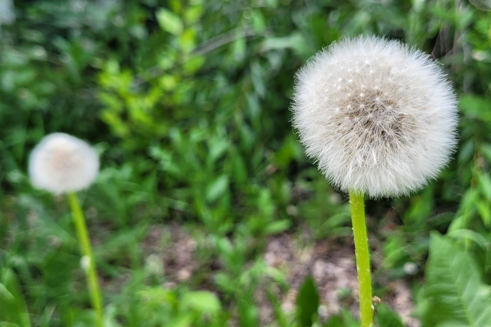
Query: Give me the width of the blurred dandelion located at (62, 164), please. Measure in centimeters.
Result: roughly 4.2 cm
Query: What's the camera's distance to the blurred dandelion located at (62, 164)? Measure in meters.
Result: roughly 0.318 m
